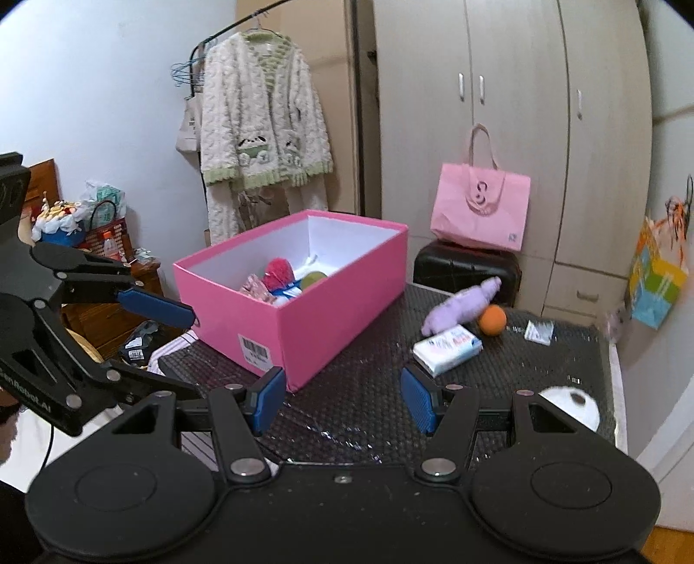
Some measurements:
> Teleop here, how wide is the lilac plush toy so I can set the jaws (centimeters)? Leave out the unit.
4.0
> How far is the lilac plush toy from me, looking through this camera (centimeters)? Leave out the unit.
39.7
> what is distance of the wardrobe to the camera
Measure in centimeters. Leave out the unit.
70.5
